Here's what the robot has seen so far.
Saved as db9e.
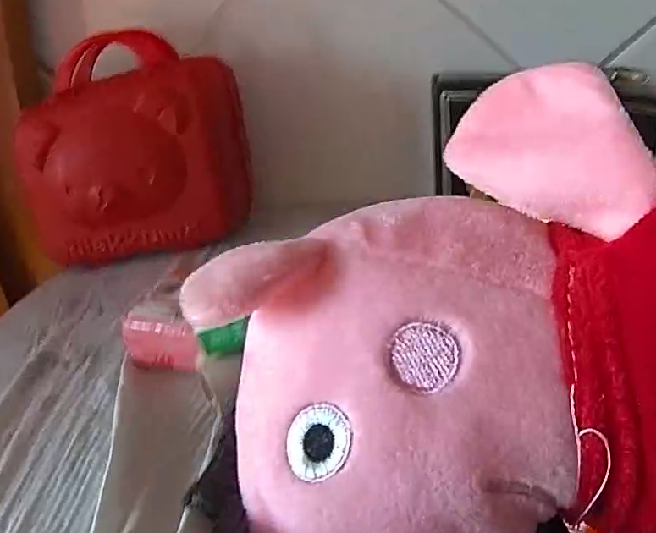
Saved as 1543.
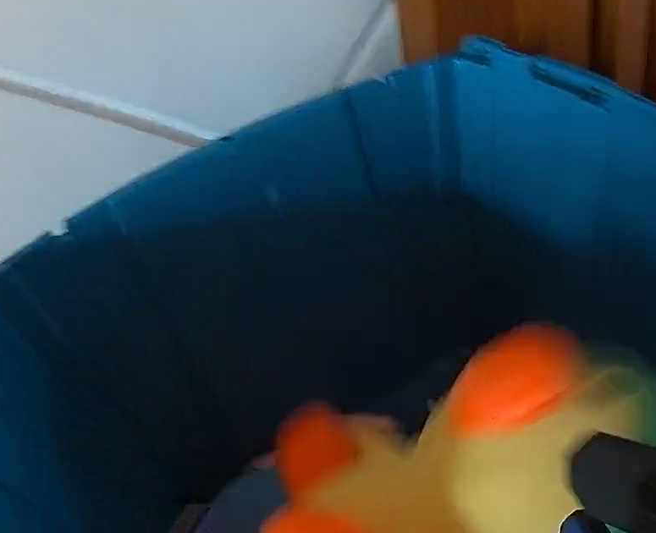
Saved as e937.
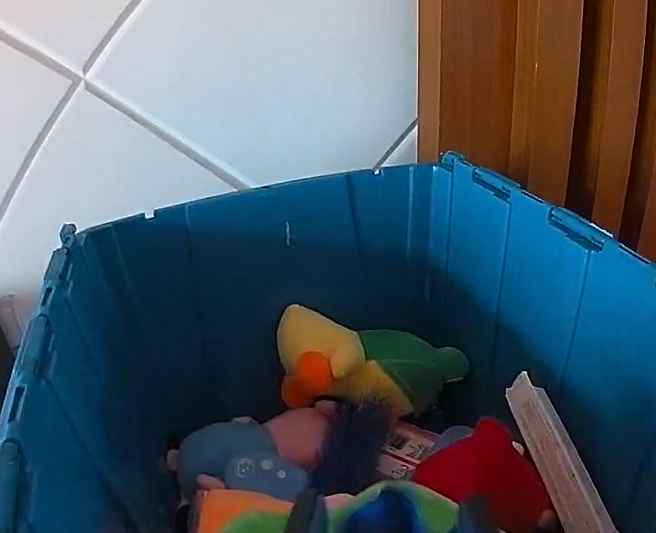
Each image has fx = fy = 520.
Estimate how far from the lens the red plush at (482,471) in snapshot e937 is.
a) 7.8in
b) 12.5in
b

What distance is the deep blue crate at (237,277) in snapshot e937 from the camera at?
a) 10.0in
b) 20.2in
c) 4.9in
b

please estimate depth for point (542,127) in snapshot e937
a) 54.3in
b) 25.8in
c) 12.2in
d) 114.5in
b

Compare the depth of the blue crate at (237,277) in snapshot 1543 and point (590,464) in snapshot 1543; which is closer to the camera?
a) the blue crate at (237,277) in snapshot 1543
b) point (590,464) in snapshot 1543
b

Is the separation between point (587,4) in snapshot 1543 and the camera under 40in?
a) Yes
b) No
a

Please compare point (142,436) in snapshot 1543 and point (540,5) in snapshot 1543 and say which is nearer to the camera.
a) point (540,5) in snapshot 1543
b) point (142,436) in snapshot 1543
b

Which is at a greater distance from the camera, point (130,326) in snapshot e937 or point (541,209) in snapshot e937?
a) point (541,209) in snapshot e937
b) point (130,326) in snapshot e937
b

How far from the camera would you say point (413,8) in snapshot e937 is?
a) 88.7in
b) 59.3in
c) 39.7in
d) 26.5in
d

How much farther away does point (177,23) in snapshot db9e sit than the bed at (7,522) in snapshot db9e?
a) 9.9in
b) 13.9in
b

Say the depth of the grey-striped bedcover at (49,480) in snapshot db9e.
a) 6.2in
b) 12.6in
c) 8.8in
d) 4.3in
b

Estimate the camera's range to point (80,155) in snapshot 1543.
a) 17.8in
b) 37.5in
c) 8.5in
a

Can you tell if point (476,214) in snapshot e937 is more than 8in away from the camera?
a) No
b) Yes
b

